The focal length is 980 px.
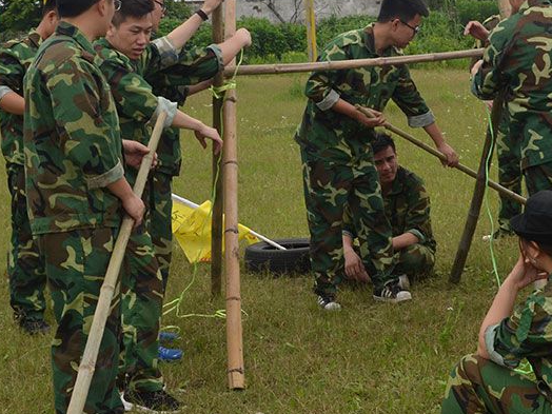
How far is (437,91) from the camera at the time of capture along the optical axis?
1974 centimetres

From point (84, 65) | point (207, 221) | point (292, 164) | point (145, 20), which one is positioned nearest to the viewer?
point (84, 65)

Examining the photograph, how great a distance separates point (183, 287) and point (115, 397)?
10.2 ft

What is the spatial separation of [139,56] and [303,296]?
103 inches

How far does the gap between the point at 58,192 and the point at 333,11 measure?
38939 mm

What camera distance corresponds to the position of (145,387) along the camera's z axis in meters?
5.51

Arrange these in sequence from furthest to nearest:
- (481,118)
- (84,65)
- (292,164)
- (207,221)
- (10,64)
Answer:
(481,118) → (292,164) → (207,221) → (10,64) → (84,65)

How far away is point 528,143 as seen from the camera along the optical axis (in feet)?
19.1

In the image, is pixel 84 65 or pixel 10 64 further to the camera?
pixel 10 64

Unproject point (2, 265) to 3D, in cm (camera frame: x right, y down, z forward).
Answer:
(-230, 49, 867)

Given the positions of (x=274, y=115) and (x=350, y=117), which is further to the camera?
(x=274, y=115)

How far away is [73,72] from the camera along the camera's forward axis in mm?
4327

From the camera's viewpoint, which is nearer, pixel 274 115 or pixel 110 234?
pixel 110 234

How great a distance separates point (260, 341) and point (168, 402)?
1130 millimetres

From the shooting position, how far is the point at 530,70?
18.7ft

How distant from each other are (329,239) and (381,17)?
1629 mm

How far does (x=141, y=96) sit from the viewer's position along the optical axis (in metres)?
5.15

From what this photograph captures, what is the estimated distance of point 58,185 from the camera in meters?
4.49

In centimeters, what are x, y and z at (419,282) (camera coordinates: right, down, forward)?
(112, 59, 759)

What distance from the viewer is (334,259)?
7101mm

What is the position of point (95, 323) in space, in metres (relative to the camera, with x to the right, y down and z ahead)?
(-0.76, 0.50, 4.33)

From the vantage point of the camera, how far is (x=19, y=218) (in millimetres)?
6867

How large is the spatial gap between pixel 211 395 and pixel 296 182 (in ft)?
19.7
